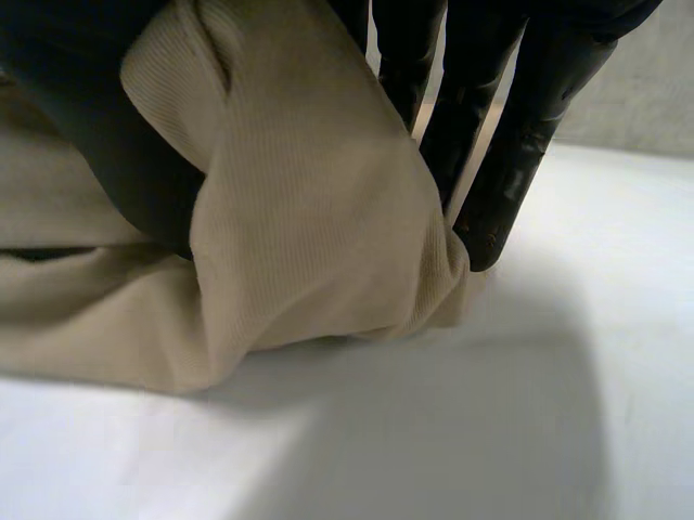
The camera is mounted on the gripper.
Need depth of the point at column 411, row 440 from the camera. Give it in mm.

91

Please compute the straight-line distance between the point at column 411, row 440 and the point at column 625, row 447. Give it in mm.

47

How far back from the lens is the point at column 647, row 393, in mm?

109

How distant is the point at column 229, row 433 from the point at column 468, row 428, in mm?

53

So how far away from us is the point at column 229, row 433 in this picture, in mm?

91

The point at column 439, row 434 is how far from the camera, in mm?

93

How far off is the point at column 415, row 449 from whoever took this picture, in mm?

89

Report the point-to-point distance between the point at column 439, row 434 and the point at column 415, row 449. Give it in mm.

7

